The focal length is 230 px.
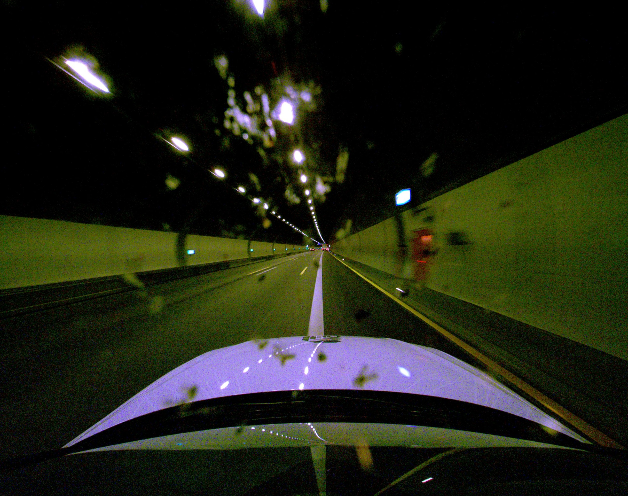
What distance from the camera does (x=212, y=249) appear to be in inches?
1088

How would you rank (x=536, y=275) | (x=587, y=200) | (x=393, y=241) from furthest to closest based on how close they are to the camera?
(x=393, y=241)
(x=536, y=275)
(x=587, y=200)

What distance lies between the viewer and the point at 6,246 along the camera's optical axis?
964cm

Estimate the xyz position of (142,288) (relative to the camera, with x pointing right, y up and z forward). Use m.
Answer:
(-7.23, -1.70, 9.64)

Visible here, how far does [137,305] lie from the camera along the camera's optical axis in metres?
6.64

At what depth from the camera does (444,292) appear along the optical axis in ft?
22.7

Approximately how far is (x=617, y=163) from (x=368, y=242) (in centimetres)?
1680

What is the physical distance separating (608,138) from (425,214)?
5.49 m

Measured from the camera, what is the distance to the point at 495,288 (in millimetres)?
5096

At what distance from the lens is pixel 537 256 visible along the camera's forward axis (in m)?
4.22

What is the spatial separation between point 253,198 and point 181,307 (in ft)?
74.9

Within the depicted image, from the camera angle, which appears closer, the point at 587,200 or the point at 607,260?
the point at 607,260

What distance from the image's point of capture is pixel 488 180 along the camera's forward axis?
17.1 feet

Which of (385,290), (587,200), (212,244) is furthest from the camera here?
(212,244)

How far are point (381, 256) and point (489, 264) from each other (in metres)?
9.67

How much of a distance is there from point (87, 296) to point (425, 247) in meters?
11.5

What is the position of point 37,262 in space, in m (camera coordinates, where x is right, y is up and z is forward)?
(-12.75, -0.73, 10.68)

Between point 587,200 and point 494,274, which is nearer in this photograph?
point 587,200

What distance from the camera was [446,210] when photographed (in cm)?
714

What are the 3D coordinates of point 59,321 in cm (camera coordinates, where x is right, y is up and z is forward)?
(-577, -165, 523)

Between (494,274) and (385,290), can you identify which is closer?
(494,274)

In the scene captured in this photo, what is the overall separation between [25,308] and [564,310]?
11.3 metres

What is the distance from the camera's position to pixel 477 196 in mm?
5704
